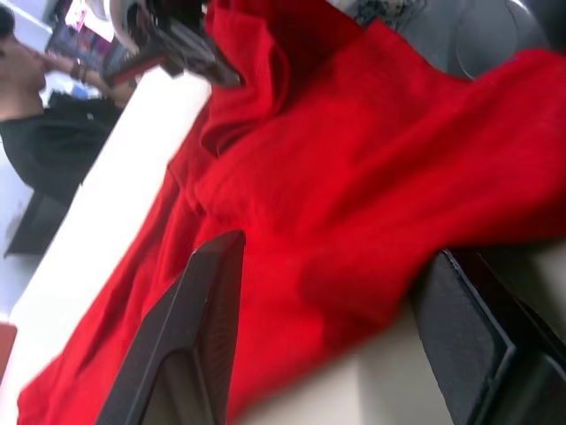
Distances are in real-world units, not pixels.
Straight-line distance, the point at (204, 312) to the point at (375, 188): 0.062 metres.
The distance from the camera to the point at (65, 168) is 0.957 metres.
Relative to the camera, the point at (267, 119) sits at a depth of 0.178 metres.
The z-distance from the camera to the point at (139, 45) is 0.216 metres.
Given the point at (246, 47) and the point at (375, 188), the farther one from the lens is the point at (246, 47).
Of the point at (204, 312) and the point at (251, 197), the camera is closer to the point at (204, 312).
